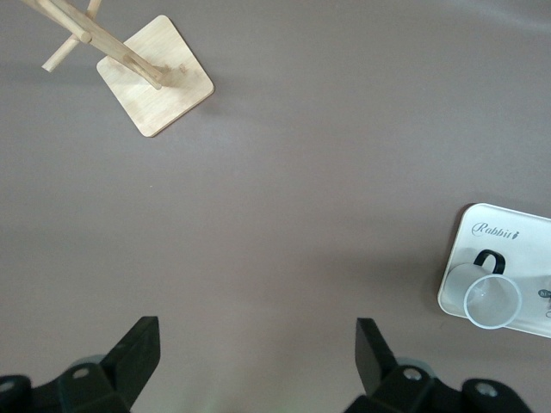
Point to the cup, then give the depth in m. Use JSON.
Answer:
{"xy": [491, 297], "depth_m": 0.607}

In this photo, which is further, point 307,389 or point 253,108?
point 307,389

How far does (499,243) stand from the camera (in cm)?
62.4

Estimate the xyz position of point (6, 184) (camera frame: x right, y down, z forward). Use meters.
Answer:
(-0.527, -0.050, 0.642)

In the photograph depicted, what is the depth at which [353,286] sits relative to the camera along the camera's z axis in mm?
644

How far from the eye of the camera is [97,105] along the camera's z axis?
619 mm

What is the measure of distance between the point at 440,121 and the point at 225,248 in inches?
18.17

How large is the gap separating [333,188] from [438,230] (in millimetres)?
215

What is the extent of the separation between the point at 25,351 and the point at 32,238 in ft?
0.79

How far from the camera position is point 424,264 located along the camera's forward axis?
635 mm

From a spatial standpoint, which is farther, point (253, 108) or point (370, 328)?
point (253, 108)

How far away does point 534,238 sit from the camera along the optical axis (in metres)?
0.62

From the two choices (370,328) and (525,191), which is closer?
(370,328)

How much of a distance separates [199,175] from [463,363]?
0.64m

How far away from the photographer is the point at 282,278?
0.65 meters

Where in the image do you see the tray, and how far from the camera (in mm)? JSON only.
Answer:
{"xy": [527, 259], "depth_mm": 626}

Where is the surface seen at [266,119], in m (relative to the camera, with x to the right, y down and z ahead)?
(-0.022, -0.167, 0.613)

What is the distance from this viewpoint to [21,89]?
62.0 cm

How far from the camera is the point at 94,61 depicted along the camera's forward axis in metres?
0.61
